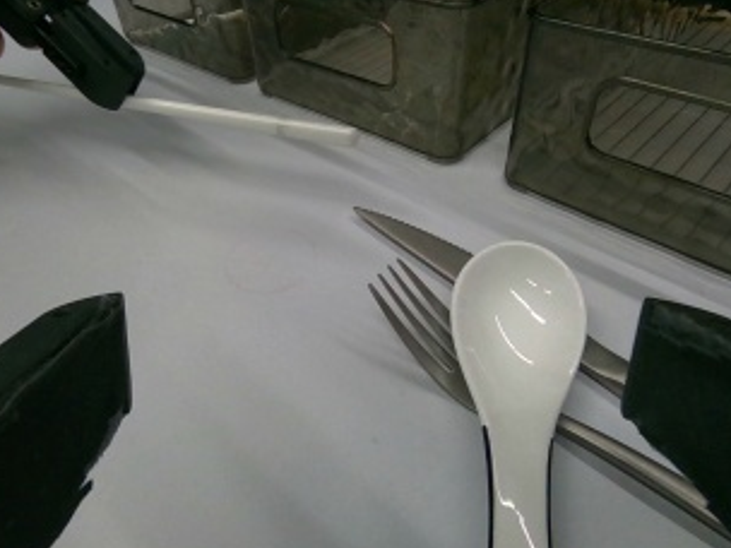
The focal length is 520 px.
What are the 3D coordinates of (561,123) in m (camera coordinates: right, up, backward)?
(0.077, 0.060, -0.214)

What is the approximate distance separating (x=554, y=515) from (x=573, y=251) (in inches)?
4.14

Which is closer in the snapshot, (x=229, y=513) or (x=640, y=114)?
(x=229, y=513)

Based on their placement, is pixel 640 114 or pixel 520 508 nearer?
pixel 520 508

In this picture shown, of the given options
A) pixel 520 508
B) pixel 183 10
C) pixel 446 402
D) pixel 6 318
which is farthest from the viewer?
pixel 183 10

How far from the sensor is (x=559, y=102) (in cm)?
20.9

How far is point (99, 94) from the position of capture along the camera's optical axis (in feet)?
0.743

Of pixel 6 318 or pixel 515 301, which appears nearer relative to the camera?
pixel 515 301

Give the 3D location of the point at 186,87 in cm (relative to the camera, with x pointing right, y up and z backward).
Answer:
(-12.0, 12.5, -34.0)

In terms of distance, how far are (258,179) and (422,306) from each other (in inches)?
4.57

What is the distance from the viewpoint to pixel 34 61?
0.389 m

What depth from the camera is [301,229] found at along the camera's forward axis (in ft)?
0.763

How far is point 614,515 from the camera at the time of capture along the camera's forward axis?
0.474 feet

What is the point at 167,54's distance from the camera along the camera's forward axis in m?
0.377

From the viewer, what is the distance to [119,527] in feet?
0.484

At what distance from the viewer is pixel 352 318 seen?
196 millimetres

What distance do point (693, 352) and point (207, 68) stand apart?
1.150ft

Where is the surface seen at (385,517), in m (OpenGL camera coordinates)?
(0.005, -0.068, -0.146)

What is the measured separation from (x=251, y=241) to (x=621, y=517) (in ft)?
0.546

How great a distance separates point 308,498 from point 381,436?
0.029 meters

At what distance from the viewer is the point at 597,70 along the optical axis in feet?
0.634

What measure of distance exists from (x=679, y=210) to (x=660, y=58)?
0.056 metres

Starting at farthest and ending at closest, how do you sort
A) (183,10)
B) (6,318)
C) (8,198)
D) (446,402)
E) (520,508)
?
(183,10) → (8,198) → (6,318) → (446,402) → (520,508)
